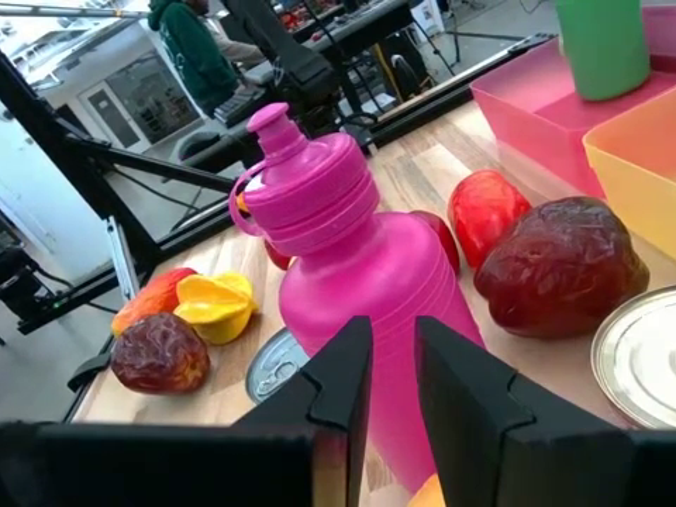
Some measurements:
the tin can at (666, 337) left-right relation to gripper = right
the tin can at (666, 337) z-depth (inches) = 8.0
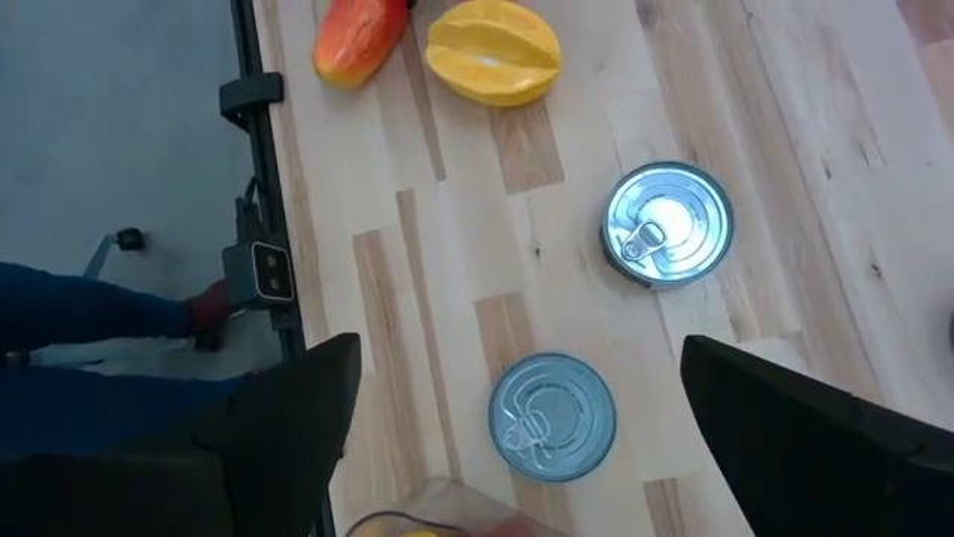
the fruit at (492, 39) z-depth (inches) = 13.6
